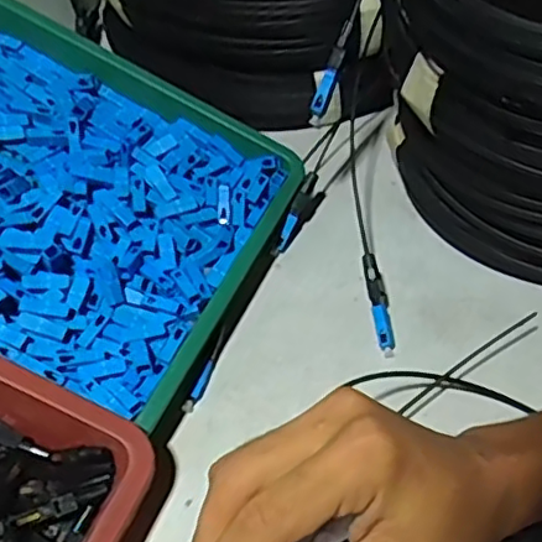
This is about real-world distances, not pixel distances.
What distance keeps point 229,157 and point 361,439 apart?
12.14 inches

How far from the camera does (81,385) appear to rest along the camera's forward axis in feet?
1.289

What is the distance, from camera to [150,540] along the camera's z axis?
362 millimetres

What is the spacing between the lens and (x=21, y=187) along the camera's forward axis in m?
0.461

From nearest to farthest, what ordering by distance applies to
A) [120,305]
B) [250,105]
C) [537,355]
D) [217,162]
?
[537,355] → [120,305] → [217,162] → [250,105]

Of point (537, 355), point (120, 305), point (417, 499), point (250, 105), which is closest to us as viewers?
point (417, 499)

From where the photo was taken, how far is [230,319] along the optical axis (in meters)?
0.445

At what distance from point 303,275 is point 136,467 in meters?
0.178

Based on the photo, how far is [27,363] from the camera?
39.5cm

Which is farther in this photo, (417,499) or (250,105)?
(250,105)

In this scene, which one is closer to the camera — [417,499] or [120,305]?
[417,499]

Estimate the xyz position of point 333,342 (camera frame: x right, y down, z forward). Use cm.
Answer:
(3.9, 4.4, 42.7)

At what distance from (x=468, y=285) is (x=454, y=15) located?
6.73 inches

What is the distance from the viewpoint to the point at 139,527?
0.366 m

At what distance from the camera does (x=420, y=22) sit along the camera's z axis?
36.0 centimetres

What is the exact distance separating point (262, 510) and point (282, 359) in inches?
8.15

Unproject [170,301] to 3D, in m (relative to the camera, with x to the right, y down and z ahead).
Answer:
(-0.058, 0.019, 0.433)

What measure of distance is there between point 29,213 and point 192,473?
186 millimetres

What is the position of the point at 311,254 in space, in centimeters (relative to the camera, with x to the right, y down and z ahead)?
(2.9, -1.1, 48.5)

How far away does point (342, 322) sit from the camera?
43.6cm

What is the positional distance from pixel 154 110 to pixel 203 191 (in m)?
0.077

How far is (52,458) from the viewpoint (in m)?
0.375

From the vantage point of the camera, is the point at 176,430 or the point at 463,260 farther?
the point at 463,260
